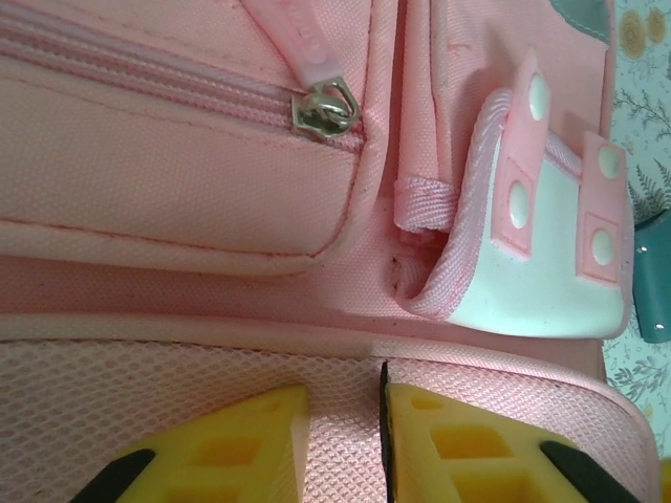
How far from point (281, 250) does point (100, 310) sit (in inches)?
1.56

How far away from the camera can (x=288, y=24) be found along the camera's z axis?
91mm

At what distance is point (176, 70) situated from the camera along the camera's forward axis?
85 mm

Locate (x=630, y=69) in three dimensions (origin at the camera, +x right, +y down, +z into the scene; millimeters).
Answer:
(249, -156, 345)

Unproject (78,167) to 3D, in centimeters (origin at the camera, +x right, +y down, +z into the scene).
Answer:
(-5.0, -1.6, 7.8)

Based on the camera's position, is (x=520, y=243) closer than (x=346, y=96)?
No

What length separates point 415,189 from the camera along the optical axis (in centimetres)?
10.1

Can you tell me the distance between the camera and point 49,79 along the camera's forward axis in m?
0.077

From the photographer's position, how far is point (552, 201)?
13.0 cm

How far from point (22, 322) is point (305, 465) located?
63 millimetres

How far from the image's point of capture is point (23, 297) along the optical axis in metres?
0.078

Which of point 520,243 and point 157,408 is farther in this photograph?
point 520,243

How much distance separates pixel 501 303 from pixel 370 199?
1.85 inches

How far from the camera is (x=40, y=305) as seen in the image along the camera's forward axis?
3.12 inches

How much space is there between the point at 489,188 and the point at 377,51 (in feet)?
0.148

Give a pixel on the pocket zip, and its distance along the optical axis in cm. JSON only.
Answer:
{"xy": [325, 107], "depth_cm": 9.5}

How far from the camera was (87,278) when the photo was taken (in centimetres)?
8.3

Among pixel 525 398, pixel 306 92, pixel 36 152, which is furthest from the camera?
pixel 525 398
